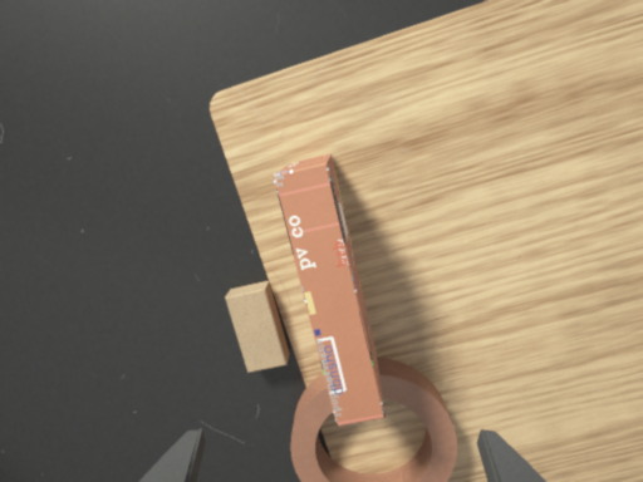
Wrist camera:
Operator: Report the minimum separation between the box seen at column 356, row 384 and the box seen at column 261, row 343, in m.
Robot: 0.03 m
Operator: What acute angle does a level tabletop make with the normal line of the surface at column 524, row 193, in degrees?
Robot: 90 deg
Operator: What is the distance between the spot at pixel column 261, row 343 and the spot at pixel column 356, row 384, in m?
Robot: 0.09 m
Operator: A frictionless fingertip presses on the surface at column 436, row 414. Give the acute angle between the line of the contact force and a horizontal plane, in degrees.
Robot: 89 deg
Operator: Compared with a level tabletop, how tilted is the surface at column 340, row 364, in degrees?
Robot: 0 deg
